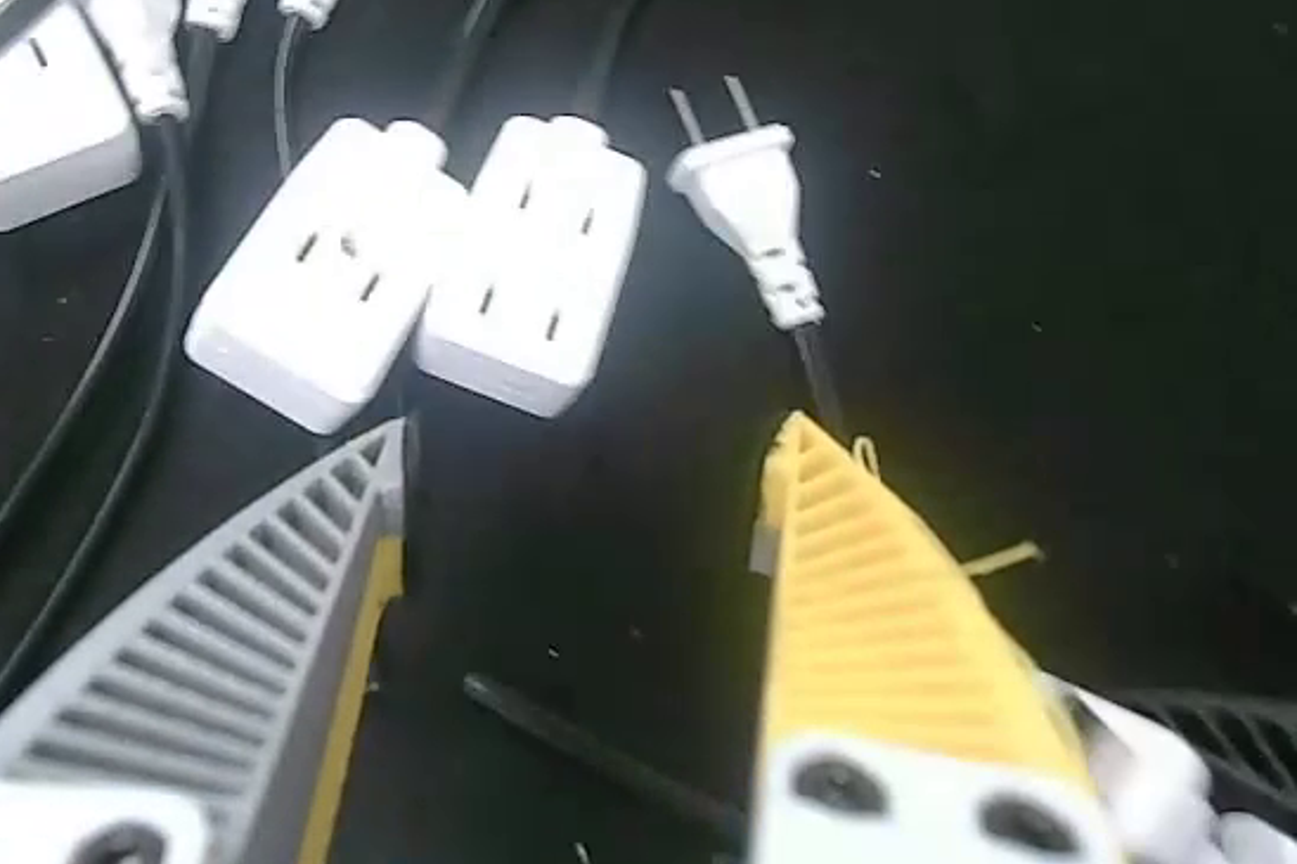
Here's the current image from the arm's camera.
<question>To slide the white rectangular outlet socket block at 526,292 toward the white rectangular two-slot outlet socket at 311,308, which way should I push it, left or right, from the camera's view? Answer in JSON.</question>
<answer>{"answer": "left"}</answer>
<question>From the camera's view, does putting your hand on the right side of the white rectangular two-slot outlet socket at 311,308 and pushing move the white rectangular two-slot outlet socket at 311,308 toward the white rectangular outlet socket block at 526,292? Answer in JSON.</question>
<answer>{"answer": "no"}</answer>
